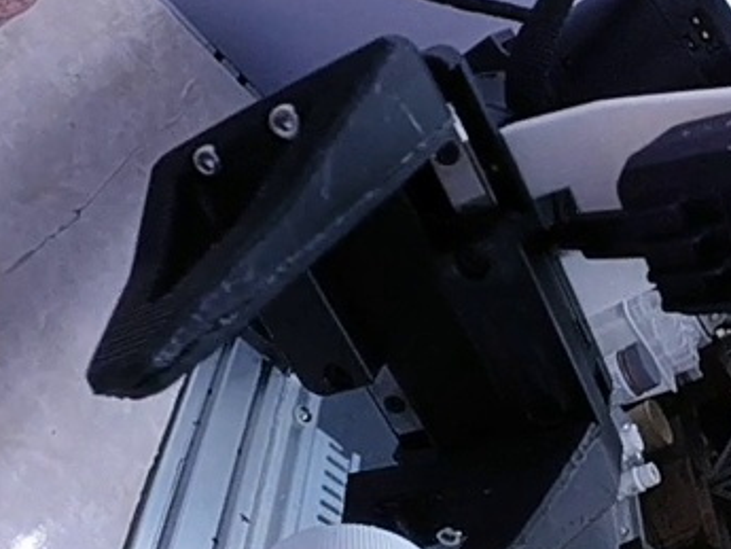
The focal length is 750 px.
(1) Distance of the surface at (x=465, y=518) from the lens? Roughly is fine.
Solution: 15 centimeters.
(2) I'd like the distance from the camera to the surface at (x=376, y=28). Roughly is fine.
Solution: 64 centimeters.
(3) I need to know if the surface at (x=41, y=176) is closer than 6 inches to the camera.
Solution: No.
